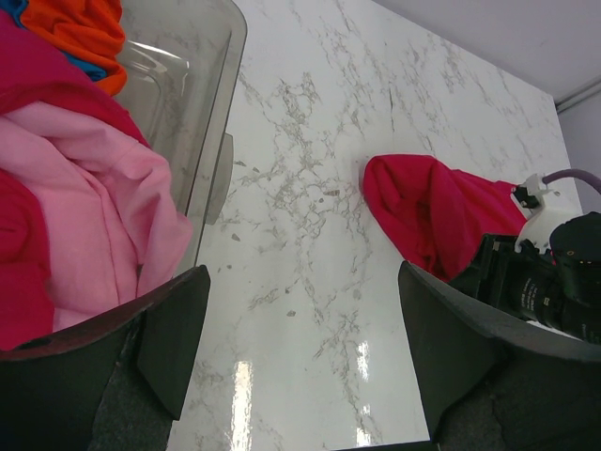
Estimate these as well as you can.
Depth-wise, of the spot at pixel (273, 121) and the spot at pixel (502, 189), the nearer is the spot at pixel (273, 121).
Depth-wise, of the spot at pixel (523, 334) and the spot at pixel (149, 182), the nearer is the spot at pixel (523, 334).
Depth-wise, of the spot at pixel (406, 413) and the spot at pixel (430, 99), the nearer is the spot at pixel (406, 413).
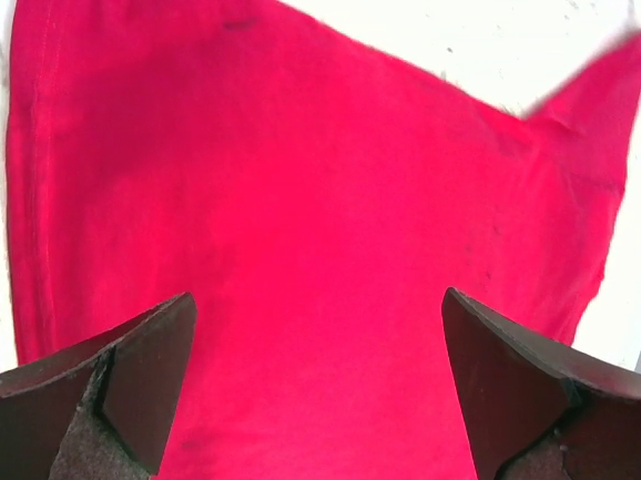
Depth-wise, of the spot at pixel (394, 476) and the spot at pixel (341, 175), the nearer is the spot at pixel (341, 175).
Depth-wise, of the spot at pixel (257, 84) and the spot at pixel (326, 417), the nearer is the spot at pixel (257, 84).
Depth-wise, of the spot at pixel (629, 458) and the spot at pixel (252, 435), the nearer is the spot at pixel (629, 458).
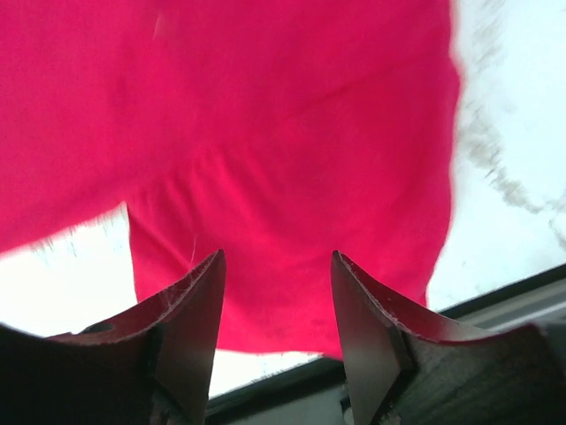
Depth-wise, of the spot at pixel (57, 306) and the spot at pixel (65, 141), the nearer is the spot at pixel (65, 141).
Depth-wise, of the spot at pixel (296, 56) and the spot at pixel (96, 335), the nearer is the spot at pixel (96, 335).
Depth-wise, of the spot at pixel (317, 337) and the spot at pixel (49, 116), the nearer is the spot at pixel (49, 116).
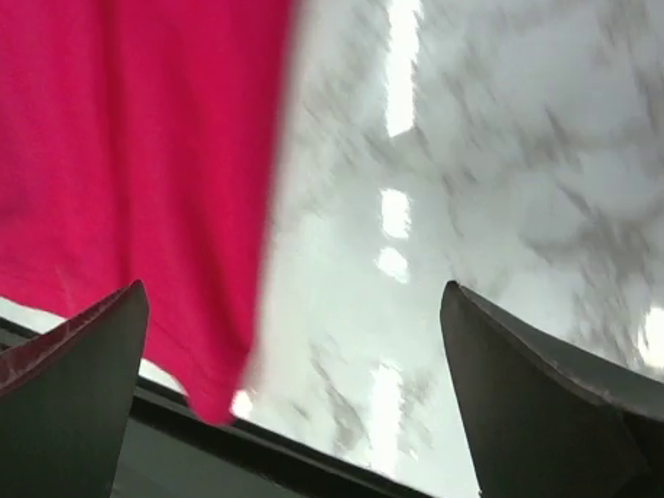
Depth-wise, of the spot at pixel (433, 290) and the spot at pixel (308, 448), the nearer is the spot at pixel (433, 290).
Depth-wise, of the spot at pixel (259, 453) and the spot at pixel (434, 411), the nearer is the spot at pixel (434, 411).
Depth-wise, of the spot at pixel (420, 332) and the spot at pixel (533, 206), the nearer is the spot at pixel (533, 206).
